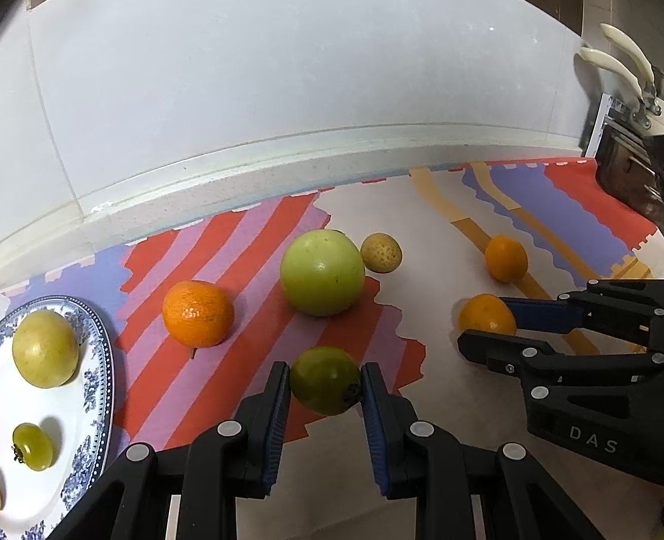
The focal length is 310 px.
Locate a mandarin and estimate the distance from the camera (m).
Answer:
(198, 312), 0.149 m

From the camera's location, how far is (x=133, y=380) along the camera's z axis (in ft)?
0.482

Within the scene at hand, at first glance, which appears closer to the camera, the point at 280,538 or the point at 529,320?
the point at 280,538

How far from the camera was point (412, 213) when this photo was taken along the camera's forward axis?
0.264 m

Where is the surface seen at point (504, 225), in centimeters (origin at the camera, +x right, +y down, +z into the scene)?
(16.5, -4.5, 26.2)

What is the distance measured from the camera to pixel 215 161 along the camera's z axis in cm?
23.5

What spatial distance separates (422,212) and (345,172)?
7.8 cm

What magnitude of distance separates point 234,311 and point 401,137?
0.761 ft

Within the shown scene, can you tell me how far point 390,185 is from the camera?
28.5 cm

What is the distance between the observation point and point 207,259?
0.222m

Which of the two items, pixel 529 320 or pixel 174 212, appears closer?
pixel 529 320

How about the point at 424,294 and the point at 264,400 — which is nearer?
the point at 264,400

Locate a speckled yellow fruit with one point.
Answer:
(380, 251)

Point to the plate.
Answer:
[100, 354]

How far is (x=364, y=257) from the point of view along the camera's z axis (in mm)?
205

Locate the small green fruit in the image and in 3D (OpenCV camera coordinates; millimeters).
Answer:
[326,386], at (-2, 41, 104)

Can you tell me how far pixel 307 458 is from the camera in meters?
0.122

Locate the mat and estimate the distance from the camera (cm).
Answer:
(337, 488), 11.2 cm

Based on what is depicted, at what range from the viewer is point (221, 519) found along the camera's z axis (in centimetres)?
4.3

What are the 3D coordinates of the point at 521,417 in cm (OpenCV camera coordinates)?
(10.4, 7.7, 13.1)

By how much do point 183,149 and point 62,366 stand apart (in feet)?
0.605

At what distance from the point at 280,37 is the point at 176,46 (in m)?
0.079
